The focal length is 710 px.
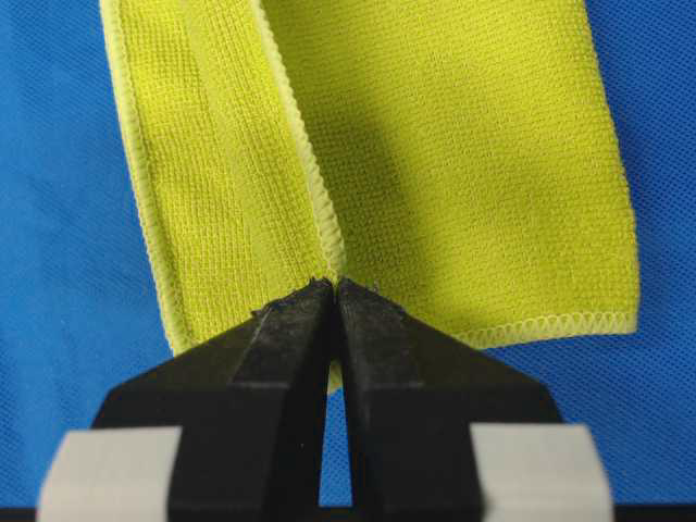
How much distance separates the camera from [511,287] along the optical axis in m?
0.188

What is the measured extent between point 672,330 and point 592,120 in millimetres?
65

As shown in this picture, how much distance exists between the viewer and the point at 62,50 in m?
0.225

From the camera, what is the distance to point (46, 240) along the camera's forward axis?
22.1cm

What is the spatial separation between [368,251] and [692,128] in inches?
4.10

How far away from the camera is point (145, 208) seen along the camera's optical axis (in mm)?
192

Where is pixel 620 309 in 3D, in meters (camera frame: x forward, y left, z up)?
(0.185, -0.073, -0.010)

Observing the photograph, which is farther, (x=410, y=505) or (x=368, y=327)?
(x=368, y=327)

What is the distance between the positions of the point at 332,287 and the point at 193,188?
0.214 ft

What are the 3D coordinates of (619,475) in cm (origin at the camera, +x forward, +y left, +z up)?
(20.2, -7.9, -5.9)

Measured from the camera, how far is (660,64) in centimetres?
20.7

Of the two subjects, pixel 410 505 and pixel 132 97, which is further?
pixel 132 97

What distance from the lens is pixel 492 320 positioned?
0.187 m

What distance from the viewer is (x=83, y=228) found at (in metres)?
0.220

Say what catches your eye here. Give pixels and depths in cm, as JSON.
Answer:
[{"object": "towel", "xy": [457, 143], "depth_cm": 19.5}]

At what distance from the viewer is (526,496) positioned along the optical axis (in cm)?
7.7

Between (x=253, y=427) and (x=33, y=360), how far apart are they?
16.5 cm

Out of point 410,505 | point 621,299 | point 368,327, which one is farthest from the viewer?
point 621,299
